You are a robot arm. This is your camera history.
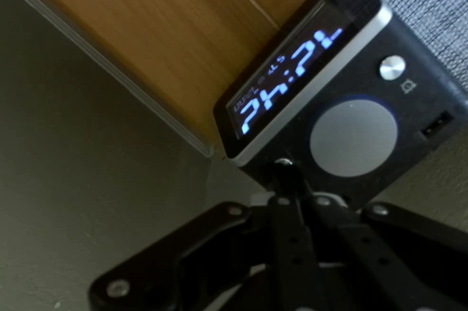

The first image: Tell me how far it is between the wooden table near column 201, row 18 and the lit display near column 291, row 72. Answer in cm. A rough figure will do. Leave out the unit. 7
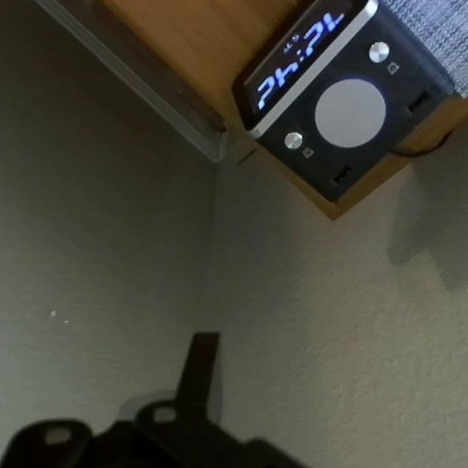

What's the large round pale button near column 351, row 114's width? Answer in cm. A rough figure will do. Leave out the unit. 4
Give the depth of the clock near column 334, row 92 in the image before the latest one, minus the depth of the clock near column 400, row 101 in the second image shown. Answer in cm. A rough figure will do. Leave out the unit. -18
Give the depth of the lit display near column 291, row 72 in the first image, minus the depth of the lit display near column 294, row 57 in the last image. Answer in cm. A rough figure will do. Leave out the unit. -17
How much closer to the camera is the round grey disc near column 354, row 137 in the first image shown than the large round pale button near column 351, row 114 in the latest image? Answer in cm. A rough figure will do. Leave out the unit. 17
